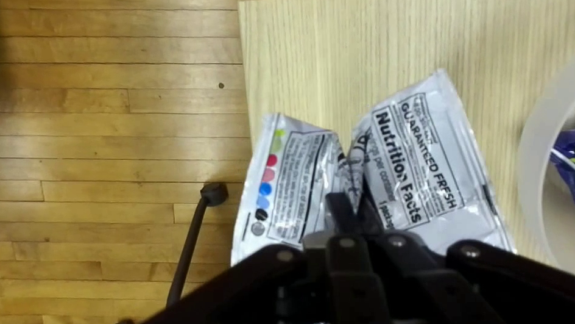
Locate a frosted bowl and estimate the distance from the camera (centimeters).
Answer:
(533, 161), 26.6 centimeters

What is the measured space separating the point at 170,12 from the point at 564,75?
887mm

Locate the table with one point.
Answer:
(334, 46)

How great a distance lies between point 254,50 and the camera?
1.046ft

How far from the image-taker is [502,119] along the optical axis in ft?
1.107

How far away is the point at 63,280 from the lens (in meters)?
1.193

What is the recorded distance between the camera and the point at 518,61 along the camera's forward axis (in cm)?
32.5

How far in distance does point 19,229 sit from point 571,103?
1266mm

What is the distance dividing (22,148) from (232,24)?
23.98 inches

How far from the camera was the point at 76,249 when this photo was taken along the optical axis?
1166 mm

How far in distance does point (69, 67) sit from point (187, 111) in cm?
29.0

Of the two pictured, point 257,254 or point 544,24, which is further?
point 544,24

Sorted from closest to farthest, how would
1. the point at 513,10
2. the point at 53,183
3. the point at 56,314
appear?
the point at 513,10 < the point at 53,183 < the point at 56,314

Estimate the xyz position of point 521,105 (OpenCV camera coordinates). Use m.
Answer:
(0.170, -0.041, 0.334)

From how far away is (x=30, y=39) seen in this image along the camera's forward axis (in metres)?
1.007

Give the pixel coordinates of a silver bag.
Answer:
(384, 167)

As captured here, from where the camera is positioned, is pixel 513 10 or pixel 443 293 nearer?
pixel 443 293

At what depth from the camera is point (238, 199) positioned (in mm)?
1126

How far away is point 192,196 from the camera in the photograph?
1.126 m

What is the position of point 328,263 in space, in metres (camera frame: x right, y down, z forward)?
(0.010, 0.026, 0.113)
